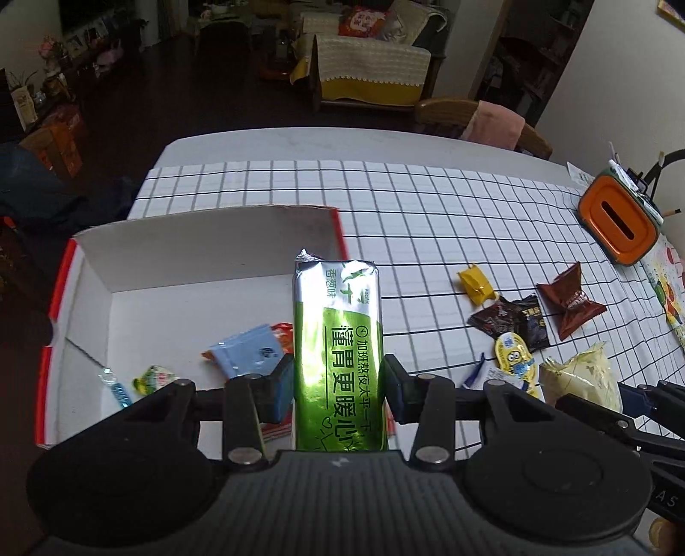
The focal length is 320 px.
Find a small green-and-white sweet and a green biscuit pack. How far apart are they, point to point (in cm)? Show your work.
Small green-and-white sweet: pixel (154, 378), depth ≈ 27.0 cm
Green biscuit pack: pixel (338, 355), depth ≈ 14.1 cm
Offset across the image ≈ 19.2 cm
Depth offset = 27.0 - 14.1 = 12.9 cm
Straight-line distance = √(offset across the image² + depth offset²) = √(19.2² + 12.9²) = 23.1 cm
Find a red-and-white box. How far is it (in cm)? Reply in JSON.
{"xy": [205, 239], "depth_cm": 29.9}
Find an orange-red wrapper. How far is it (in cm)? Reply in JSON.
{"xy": [282, 331], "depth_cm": 30.6}
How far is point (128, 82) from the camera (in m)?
2.098
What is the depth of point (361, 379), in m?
0.137
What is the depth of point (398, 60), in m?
1.547
